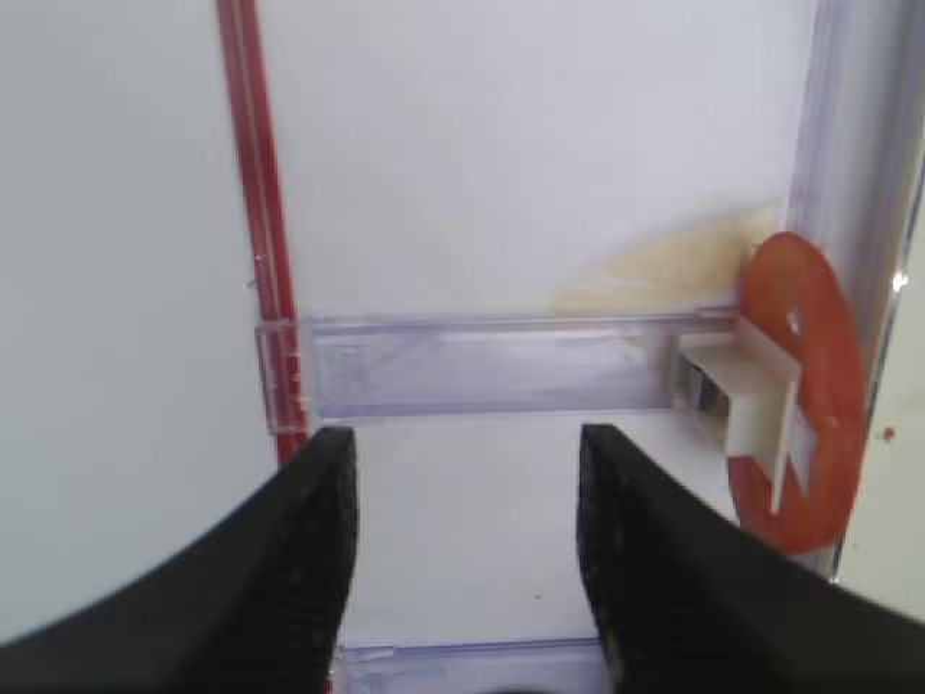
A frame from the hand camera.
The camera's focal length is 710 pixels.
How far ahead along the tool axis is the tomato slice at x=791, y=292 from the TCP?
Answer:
0.079 m.
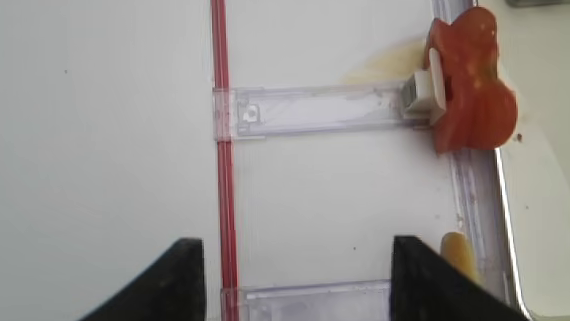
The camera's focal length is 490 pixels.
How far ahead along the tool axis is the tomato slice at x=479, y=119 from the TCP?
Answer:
0.185 m.
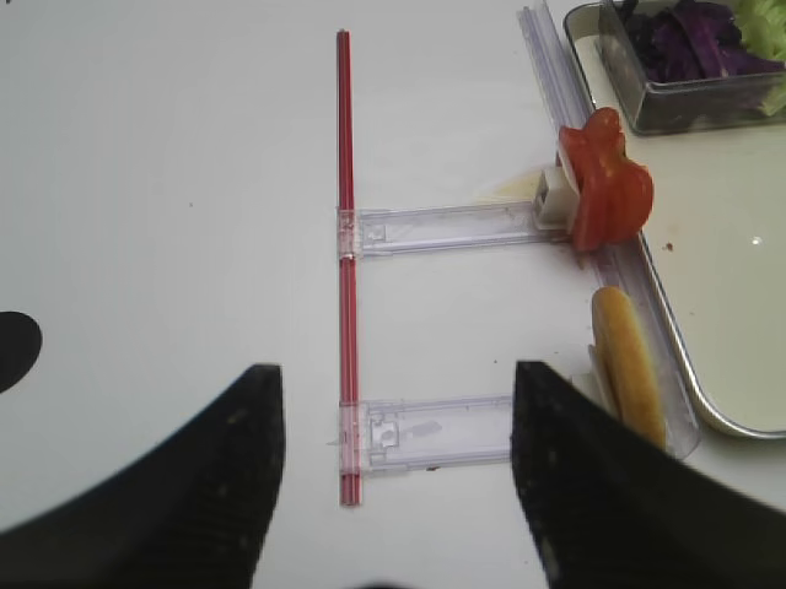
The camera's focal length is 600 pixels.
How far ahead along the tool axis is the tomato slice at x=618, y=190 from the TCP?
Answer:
0.242 m.
